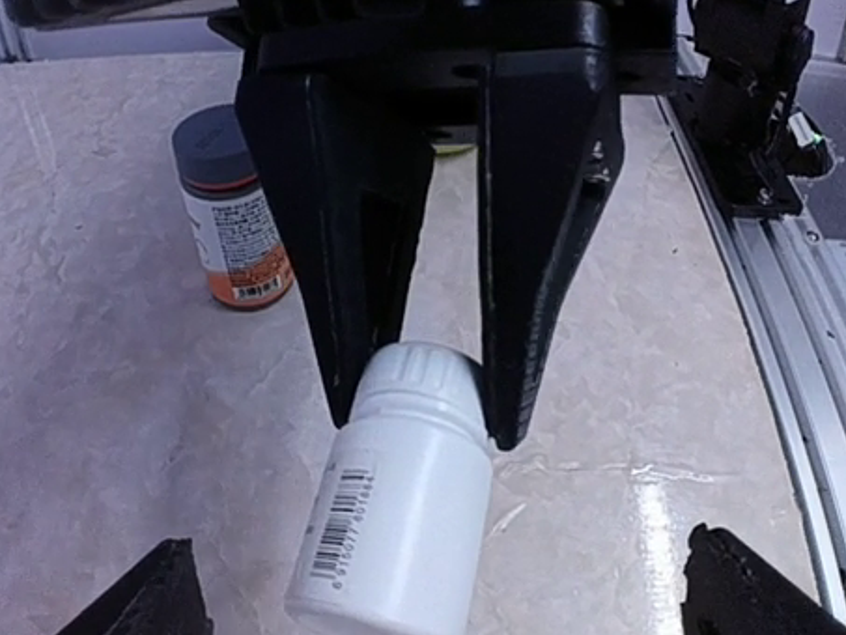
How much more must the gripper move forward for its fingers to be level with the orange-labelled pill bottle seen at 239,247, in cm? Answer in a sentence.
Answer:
Measured along the approach axis, the fingertips are short of the orange-labelled pill bottle seen at 239,247 by 24 cm.
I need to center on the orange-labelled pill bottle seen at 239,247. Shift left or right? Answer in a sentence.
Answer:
In this image, the orange-labelled pill bottle seen at 239,247 sits on the gripper's left.
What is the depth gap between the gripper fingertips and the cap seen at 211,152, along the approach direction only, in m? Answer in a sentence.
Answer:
The axial distance from the jaws to the cap seen at 211,152 is 0.23 m.
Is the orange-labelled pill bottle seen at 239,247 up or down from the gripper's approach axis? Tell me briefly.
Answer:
It's down in the gripper's frame.
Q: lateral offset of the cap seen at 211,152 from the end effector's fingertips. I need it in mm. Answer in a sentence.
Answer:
The lateral offset of the cap seen at 211,152 from the gripper fingertips is 107 mm left.
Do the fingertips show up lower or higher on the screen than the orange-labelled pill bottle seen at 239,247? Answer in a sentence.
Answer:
In the picture, the fingertips appear lower than the orange-labelled pill bottle seen at 239,247.
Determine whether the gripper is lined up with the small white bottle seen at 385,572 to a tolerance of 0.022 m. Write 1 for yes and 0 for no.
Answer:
1
